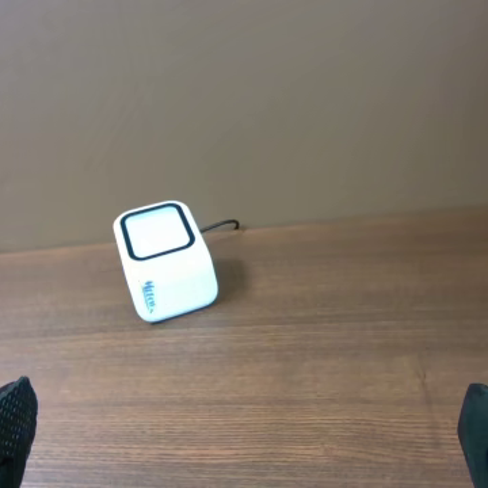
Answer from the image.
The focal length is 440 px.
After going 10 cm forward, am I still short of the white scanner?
Yes
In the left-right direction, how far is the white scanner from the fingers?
Left by 8.7 cm
